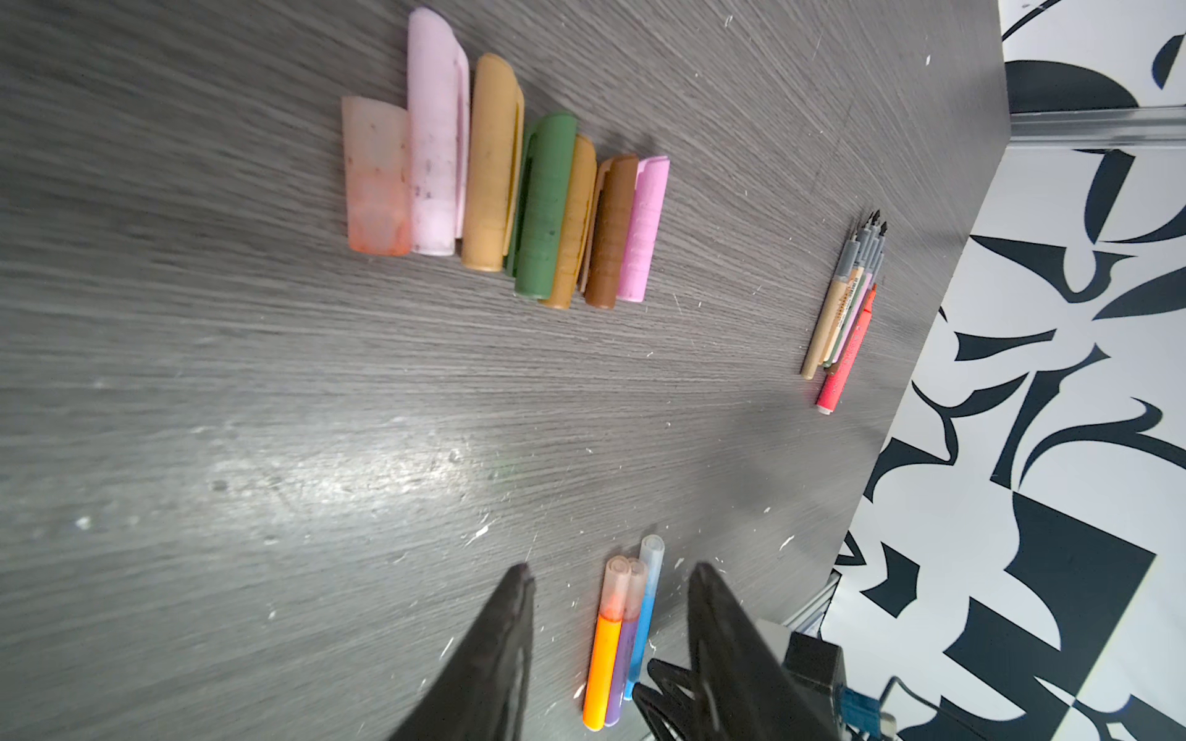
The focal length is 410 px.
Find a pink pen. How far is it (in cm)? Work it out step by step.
Position in the image: (438, 65)
Edge pixels: (409, 131), (468, 131)
Size in pixels = 468 − 409 = 59 px
Physical size ≈ 1.6 cm
Depth = focal length × physical size ÷ size in pixels = 410 × 1.6 ÷ 59 = 11.1 cm
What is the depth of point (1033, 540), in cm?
58.9
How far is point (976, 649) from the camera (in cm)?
62.4
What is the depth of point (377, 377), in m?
0.137
